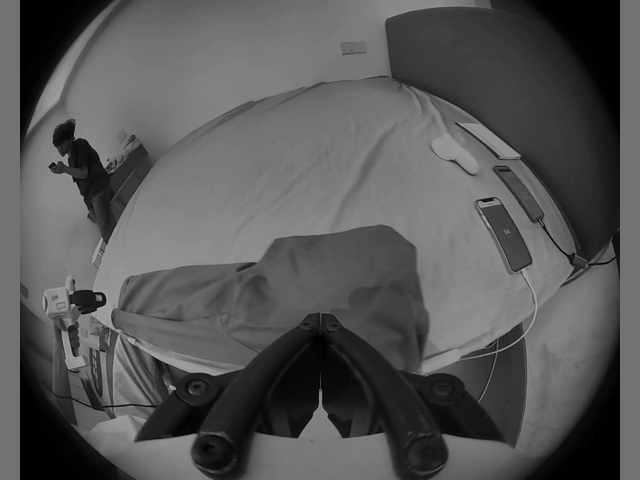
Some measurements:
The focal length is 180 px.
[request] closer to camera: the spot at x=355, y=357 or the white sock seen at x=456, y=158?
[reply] the spot at x=355, y=357
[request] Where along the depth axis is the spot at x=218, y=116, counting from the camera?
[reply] approximately 103.9 centimetres
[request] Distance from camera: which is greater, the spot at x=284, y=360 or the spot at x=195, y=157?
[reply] the spot at x=195, y=157
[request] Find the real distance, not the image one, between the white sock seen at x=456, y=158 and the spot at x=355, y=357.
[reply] approximately 44.4 centimetres
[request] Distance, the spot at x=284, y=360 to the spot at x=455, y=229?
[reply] approximately 29.0 centimetres
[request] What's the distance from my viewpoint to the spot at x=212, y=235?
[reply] approximately 32.3 centimetres
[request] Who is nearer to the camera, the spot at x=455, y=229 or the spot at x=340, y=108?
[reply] the spot at x=455, y=229
